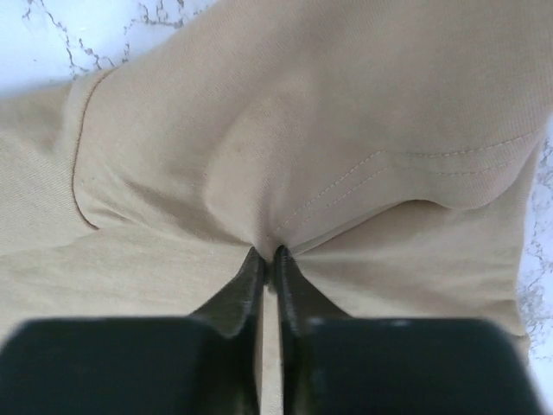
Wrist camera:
Depth estimate for the spot at pixel (97, 54), please. (in centimetres) Round it.
Answer: ~12 cm.
What's the depth of the spot at pixel (500, 120) in this frame in centimetres? Round it.
Answer: ~11 cm.
What's the length of the vector from the spot at pixel (428, 147) to the spot at pixel (243, 113) in centimetres? Round it.
Answer: ~7 cm.
In this picture, how far from the camera is the spot at pixel (168, 172) in centimetres? Round it.
Answer: ~13 cm.
Find the distance between the spot at pixel (428, 147) and the camera. (in centimetres) Round it.
Answer: ~12 cm.
Tell me the distance between the camera and the spot at pixel (232, 93). (in centimetres) Round it.
Answer: ~11 cm.
Depth of the spot at pixel (462, 280) from the viewer in centimetres? Round it.
Answer: ~15 cm.
